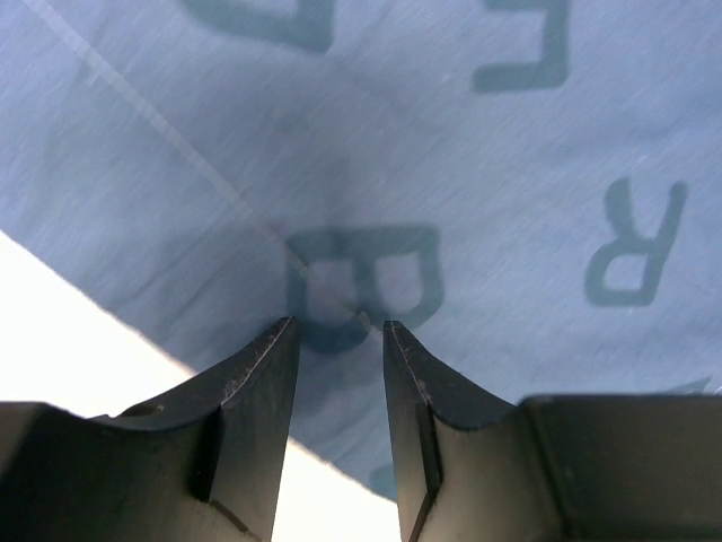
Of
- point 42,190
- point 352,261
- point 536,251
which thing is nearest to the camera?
point 42,190

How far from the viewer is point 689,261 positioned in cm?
19.5

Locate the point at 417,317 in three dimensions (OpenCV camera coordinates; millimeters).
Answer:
(23, 14, 161)

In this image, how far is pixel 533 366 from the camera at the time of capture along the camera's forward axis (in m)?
0.186

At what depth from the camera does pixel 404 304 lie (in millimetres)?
158

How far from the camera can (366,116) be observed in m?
0.134

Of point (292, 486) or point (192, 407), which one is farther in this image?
point (292, 486)

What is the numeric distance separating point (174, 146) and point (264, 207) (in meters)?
0.030

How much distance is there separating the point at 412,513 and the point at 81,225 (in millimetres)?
110

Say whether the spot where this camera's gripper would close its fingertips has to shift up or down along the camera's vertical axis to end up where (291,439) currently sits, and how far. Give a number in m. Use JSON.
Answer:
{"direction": "down", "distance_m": 0.042}

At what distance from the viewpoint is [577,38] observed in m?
0.146

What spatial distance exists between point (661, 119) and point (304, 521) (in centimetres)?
21.0

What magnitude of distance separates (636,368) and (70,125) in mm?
242

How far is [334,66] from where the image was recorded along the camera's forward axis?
0.127m

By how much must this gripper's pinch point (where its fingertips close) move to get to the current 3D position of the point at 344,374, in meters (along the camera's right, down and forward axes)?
(0.001, 0.018, 0.010)

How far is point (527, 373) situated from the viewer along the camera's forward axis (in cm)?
18.6

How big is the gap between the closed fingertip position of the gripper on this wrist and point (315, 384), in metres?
0.024

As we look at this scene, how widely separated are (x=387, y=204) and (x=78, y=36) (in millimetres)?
94

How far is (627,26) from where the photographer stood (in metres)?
0.150

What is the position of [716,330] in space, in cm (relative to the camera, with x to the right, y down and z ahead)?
(18.0, 2.6, 21.7)

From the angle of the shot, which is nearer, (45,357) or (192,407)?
(192,407)

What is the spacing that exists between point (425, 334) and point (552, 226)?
0.063m

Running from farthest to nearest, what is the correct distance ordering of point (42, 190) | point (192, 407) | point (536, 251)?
point (536, 251)
point (42, 190)
point (192, 407)

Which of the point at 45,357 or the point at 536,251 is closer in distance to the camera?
the point at 45,357

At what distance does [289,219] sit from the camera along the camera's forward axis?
0.136m

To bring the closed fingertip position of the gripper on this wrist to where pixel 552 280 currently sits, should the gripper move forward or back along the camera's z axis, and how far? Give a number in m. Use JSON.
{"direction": "forward", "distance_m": 0.025}

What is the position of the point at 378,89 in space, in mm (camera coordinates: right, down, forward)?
(7, -57, 132)
